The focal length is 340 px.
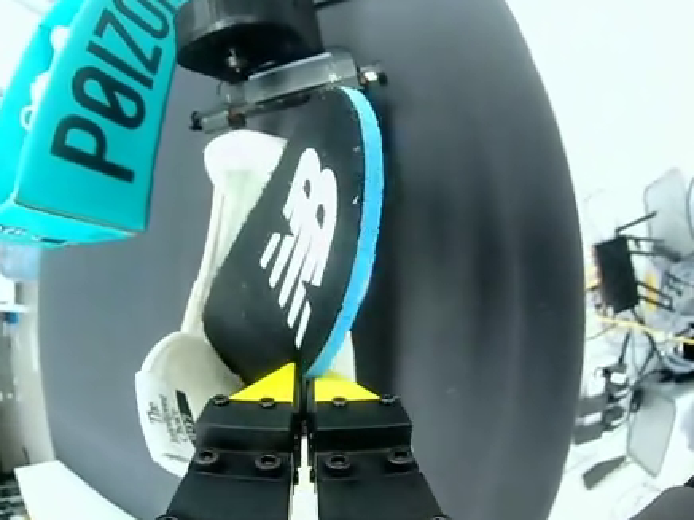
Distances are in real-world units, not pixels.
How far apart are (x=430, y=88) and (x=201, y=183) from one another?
22.6 centimetres

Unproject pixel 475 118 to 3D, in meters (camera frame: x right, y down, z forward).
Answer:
(0.102, -0.106, 0.230)

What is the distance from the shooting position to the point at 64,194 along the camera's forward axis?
0.213m

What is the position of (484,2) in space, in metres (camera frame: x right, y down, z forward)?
(0.143, -0.242, 0.234)

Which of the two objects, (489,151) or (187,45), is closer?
(187,45)

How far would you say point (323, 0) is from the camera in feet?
0.928

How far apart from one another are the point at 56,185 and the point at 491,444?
0.405 m

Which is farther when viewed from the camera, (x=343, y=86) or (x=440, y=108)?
(x=440, y=108)

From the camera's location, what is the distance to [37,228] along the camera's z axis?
24.0 centimetres

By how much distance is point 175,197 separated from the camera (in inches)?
11.94

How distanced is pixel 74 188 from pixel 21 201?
2.26 inches

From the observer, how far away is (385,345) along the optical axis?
0.761 feet

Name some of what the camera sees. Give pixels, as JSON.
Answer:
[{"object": "shoe", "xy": [218, 204]}]

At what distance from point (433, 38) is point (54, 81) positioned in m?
0.349

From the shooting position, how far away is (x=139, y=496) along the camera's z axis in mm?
284

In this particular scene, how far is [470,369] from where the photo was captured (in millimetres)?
213

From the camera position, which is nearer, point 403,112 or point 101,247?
point 403,112

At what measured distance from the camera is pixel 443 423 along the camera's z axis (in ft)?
0.702
